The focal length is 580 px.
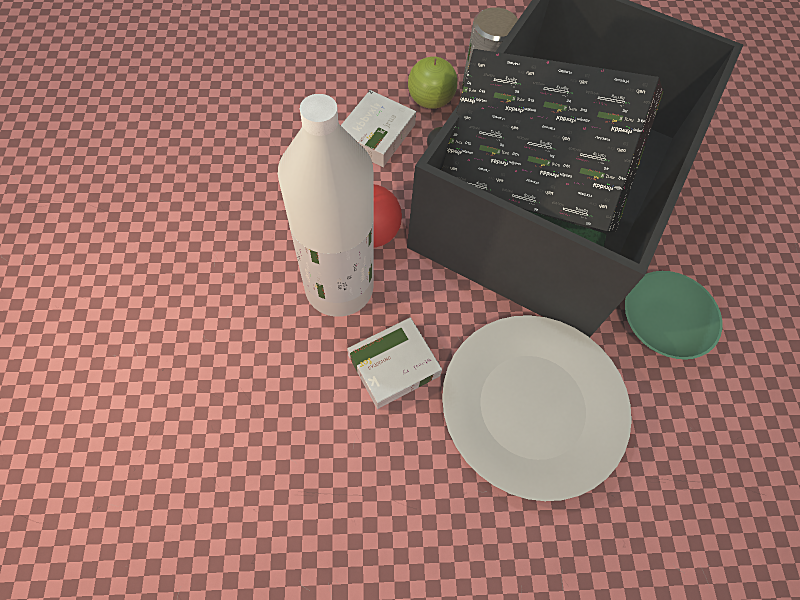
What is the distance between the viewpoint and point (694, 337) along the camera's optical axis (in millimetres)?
727

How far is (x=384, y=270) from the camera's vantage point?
759mm

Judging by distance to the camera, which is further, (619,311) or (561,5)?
(561,5)

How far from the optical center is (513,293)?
730 mm

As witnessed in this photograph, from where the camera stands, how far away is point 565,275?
0.64 m

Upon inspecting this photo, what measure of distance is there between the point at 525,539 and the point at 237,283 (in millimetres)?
456

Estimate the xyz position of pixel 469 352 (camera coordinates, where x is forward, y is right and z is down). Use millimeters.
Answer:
(695, 83, 63)

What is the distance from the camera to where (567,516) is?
634mm

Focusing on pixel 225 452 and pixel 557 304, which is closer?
pixel 225 452

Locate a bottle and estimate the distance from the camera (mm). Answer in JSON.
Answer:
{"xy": [329, 209], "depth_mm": 519}

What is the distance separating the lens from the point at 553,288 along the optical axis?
0.68m

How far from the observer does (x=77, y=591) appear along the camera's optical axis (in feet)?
1.92

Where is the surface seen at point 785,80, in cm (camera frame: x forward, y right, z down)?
(94.2, 62.4, -35.5)

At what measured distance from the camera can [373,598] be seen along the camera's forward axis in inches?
23.31

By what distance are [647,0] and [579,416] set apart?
77.1cm

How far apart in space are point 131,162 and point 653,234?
687mm

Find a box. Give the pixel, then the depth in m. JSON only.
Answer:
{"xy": [394, 362], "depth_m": 0.675}

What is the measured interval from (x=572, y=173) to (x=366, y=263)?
0.781ft

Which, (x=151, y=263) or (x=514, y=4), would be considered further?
(x=514, y=4)
